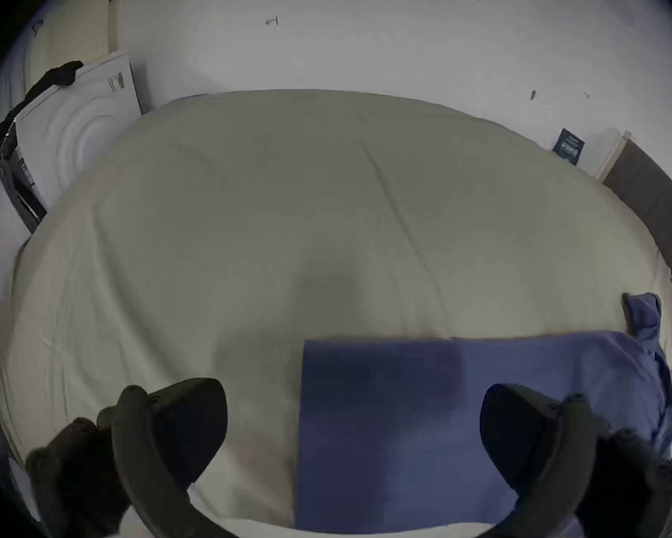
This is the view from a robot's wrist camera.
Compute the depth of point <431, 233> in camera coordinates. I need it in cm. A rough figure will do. Roughly 21 centimeters from the viewpoint.
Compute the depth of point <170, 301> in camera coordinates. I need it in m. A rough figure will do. Somewhere near 0.15 meters.
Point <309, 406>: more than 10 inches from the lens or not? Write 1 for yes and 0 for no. 0
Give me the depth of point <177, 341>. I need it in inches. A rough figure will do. Point <177, 341> sits about 5 inches away.
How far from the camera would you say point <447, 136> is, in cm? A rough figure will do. 39 centimeters.
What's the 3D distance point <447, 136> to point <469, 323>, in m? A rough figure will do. Roughly 0.42 meters.
